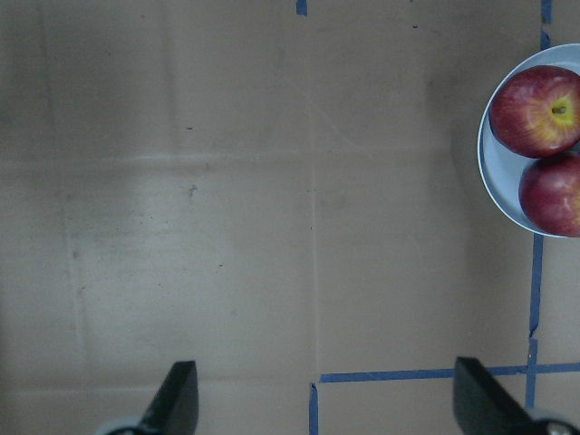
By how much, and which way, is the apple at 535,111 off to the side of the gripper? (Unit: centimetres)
right by 18.9
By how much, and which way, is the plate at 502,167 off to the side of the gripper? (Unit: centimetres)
right by 19.4
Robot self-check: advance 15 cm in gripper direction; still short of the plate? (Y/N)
Y
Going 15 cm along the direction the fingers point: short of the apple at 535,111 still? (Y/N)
Y
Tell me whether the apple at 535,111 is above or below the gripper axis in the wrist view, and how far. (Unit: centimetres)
up by 12.9
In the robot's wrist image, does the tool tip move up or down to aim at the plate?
up
